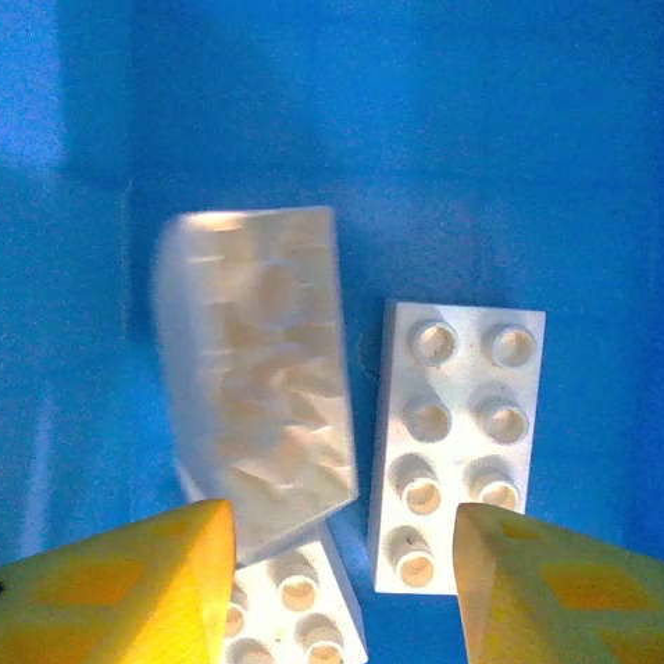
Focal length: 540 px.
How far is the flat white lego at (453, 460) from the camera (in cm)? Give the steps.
True span ≈ 6.3 cm
Endpoints: (443, 595), (466, 306)
Apparent span = √((466 − 443)² + (595 − 306)²) = 290 px
Distance from the camera = focal length × true span / apparent span = 540 × 6.3 / 290 = 11.7 cm
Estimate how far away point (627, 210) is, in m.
0.129
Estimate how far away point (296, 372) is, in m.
0.108
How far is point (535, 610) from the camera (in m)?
0.058
